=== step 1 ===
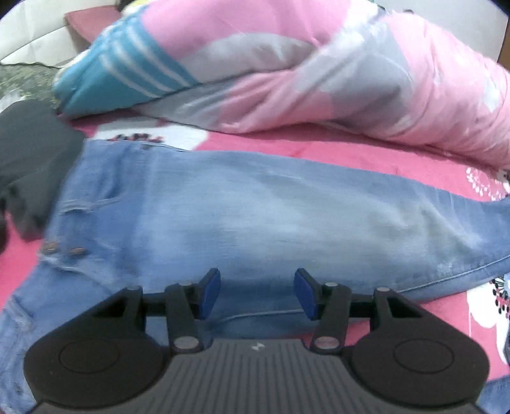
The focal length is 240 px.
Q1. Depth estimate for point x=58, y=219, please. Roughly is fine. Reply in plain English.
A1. The distance between the lens and point x=58, y=219 is 214mm.

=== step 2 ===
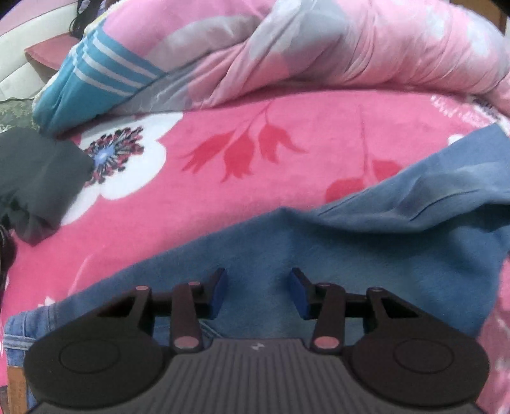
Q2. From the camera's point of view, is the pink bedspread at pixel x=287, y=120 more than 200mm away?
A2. yes

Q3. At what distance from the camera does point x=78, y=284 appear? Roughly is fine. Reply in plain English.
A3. Point x=78, y=284 is at a depth of 179mm.

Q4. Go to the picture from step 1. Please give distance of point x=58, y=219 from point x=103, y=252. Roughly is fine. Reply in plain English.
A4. Point x=103, y=252 lies at a distance from point x=58, y=219 of about 94mm.

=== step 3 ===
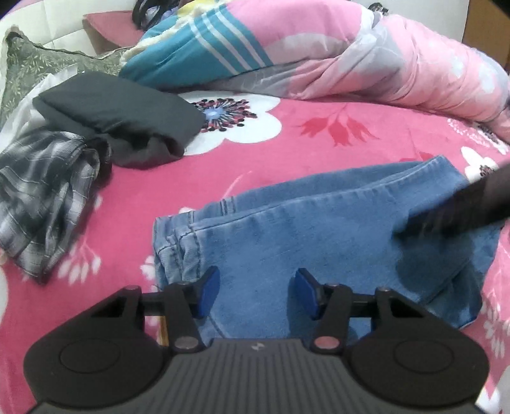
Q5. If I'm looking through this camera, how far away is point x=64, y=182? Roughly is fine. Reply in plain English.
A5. Point x=64, y=182 sits 187mm from the camera.

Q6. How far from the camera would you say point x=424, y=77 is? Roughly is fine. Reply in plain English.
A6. From where the picture was taken, point x=424, y=77 is about 381mm away.

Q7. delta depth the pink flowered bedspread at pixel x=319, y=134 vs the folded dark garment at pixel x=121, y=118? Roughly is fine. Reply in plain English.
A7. The offset in depth of the pink flowered bedspread at pixel x=319, y=134 relative to the folded dark garment at pixel x=121, y=118 is 73mm.

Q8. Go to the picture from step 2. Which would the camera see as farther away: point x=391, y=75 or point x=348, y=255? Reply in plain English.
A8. Comparing point x=348, y=255 and point x=391, y=75, the more distant object is point x=391, y=75.

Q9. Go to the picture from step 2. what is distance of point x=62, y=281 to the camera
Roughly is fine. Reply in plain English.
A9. From where the picture was taken, point x=62, y=281 is about 179mm away.

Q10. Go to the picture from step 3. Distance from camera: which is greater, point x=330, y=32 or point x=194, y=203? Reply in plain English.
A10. Comparing how far point x=330, y=32 and point x=194, y=203 are from the camera, the farther is point x=330, y=32.

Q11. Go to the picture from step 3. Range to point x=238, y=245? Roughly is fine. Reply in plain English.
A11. The estimated depth of point x=238, y=245 from the camera is 175mm.

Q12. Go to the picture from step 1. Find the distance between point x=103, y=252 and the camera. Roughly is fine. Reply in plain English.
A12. Along the camera's viewing axis, point x=103, y=252 is 200mm out.

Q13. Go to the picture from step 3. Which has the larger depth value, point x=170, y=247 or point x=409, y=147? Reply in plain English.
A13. Comparing how far point x=170, y=247 and point x=409, y=147 are from the camera, the farther is point x=409, y=147.

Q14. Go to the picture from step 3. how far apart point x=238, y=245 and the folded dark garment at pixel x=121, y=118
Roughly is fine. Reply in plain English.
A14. Point x=238, y=245 and the folded dark garment at pixel x=121, y=118 are 257mm apart.

